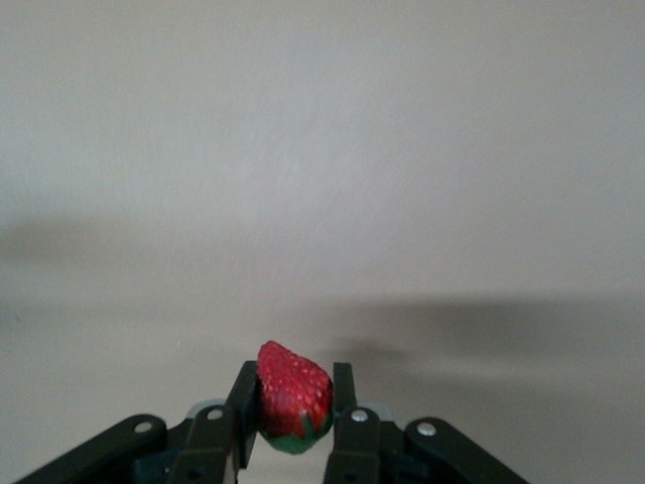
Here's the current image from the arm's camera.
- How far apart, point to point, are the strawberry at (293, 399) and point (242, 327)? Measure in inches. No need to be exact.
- 5 inches
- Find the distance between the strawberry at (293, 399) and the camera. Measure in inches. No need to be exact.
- 5 inches
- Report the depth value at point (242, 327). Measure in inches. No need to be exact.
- 9 inches
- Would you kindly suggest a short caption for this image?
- Strawberry held by a black gripper
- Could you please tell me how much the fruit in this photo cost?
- I'm sorry, but the price of the fruit can't be determined from the photo.
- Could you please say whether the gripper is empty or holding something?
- Holding something
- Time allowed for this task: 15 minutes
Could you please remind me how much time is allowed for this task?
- The time allowed for this task is 15 minutes.
